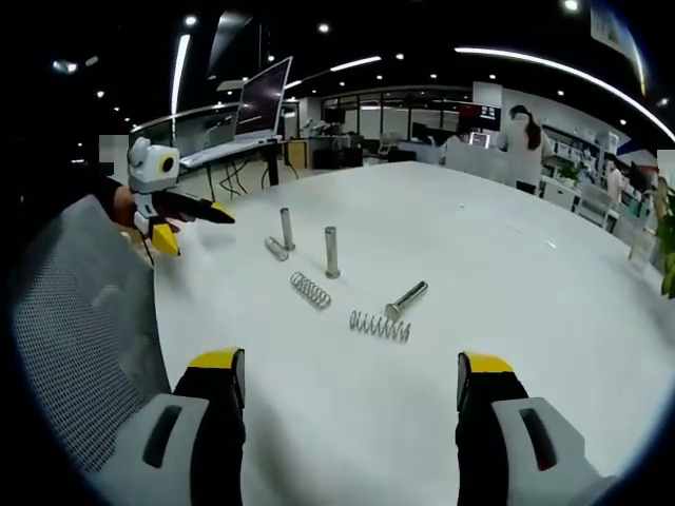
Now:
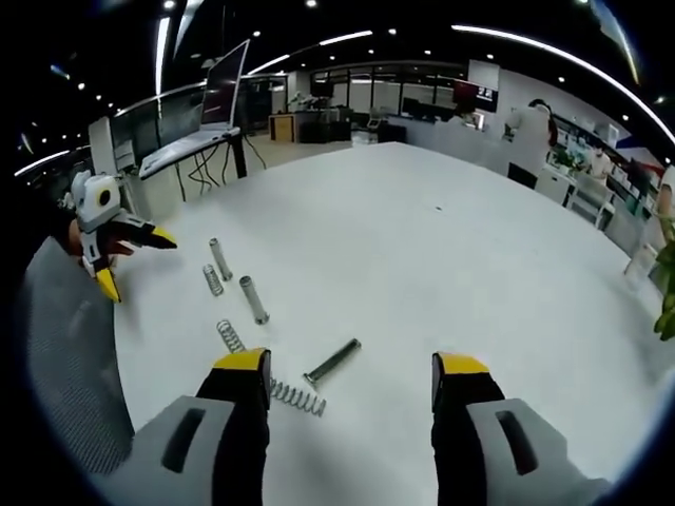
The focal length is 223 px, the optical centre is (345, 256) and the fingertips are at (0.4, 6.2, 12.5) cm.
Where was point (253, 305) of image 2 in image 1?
[330, 258]
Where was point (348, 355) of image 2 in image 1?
[419, 293]
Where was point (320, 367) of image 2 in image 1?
[402, 299]
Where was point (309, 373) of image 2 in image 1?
[394, 303]
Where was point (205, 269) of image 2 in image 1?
[266, 241]
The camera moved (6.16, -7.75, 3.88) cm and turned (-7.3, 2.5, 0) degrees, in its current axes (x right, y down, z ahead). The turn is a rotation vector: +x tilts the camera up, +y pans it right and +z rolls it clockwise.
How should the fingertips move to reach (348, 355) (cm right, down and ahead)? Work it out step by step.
In image 1: (419, 293)
Lens distortion: small
Without the rotation = (419, 293) rotated by (7.3, -2.5, 0) degrees = (407, 264)
Parallax in y = 264 - 355 = -91 px
Pixels from centre = 264 - 256 = 8 px
Depth = (focal length * move down - pixels from centre * move ahead) / parallax = (223 * (-7.75) - 8 * 3.88) / (-91) = (-1728.25 - 31.04) / (-91) = -1759.29 / (-91) = 19.3 cm
Right of the camera ~ 0.3 cm
Down from the camera ~ 9.1 cm
From the fingertips = (right, down, depth) - fingertips = (0.3, 9.1, 19.3) - (0.4, 6.2, 12.5) = (-0.1, 2.9, 6.8) cm
Would closing now pinch that exact spot? no
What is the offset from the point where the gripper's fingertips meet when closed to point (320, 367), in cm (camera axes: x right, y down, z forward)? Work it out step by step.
In image 1: (402, 299)
Lens distortion: too large to triangulate
Depth by eye ~ 17.0 cm
Right of the camera ~ -2.1 cm
Down from the camera ~ 9.3 cm
From the fingertips = (right, down, depth) - fingertips = (-2.1, 9.3, 17.0) - (0.4, 6.2, 12.5) = (-2.5, 3.1, 4.5) cm
Would closing now pinch that exact spot? no
